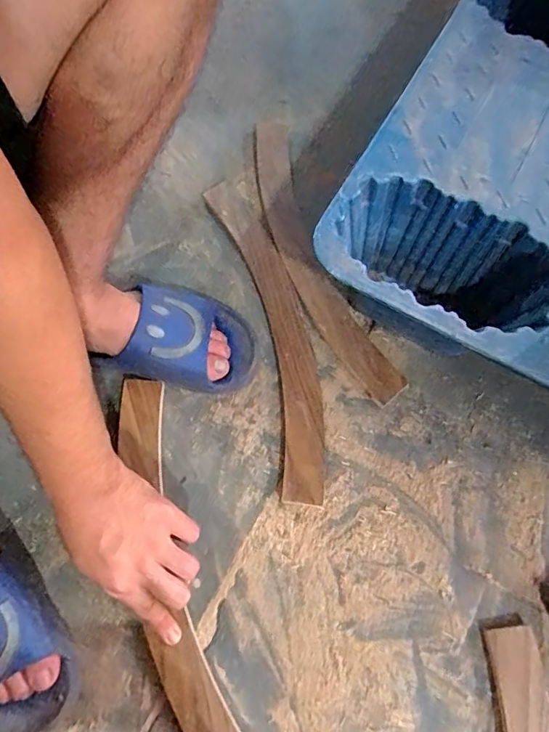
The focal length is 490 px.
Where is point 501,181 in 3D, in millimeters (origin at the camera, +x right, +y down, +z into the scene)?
(247, -200, 531)

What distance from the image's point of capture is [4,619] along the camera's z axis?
44.2 centimetres

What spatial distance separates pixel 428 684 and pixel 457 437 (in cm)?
25.5

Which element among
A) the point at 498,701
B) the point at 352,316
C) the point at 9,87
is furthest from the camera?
the point at 352,316

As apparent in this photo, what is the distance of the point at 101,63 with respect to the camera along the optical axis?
30.0 cm

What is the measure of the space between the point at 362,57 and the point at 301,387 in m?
0.615

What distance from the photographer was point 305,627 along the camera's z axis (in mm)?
498

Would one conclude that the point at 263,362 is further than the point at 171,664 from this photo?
Yes

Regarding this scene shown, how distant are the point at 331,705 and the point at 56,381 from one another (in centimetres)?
40.3

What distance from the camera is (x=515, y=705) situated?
1.525 ft

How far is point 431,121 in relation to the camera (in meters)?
0.578

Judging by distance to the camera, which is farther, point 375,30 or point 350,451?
point 375,30

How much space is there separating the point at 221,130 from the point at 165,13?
1.511ft

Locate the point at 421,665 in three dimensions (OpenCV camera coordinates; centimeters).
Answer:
(14.7, 29.9, 48.8)

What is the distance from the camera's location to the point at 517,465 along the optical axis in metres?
0.559

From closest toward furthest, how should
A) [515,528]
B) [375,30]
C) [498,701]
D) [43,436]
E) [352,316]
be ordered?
[43,436] < [498,701] < [515,528] < [352,316] < [375,30]

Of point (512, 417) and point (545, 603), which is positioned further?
point (512, 417)

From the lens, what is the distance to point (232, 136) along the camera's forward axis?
28.41 inches

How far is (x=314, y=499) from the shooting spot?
0.527 meters

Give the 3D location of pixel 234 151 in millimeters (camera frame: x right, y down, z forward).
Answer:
(-58, -314, 714)

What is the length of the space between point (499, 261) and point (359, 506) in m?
0.316

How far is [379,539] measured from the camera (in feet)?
1.735

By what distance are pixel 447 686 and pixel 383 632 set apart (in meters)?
0.075
